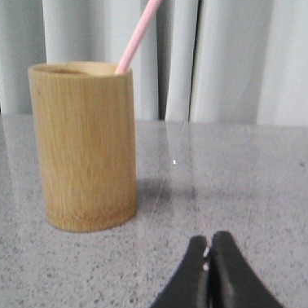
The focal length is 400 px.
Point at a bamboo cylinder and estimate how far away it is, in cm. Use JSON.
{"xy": [87, 144], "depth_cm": 31.0}
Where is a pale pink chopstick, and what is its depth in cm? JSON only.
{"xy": [144, 21], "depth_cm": 30.6}
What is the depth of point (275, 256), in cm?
31.2
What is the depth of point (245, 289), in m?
0.082
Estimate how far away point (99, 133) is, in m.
0.311
